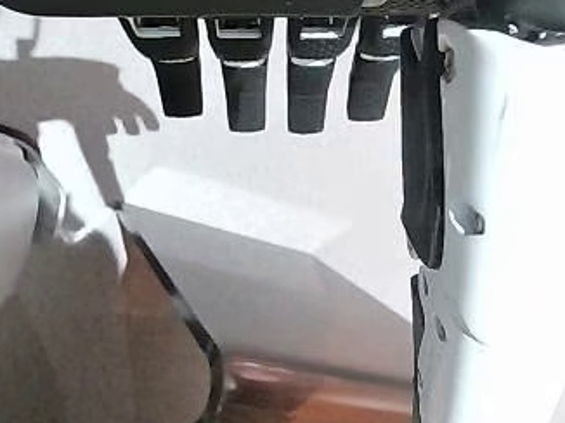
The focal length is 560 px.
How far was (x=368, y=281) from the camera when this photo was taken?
2.216ft

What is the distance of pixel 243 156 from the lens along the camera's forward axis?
58.7 centimetres

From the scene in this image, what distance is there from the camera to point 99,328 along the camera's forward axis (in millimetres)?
518

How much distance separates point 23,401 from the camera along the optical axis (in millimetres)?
493

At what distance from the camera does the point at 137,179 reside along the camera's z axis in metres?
0.530

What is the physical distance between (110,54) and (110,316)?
0.791 ft

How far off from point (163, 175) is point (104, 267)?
3.96 inches

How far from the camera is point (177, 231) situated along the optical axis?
50.1 cm

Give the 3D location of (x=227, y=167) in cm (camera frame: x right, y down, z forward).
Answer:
(-5.6, -4.6, 57.8)

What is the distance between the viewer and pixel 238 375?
0.958 feet

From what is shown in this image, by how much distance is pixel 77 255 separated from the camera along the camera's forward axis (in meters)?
0.506

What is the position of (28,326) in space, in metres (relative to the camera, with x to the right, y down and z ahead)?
(-0.217, 0.098, 0.490)

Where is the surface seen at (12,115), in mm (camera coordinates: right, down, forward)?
(-230, -82, 477)

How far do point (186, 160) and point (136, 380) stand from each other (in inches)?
8.34

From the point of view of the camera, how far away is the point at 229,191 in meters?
0.580
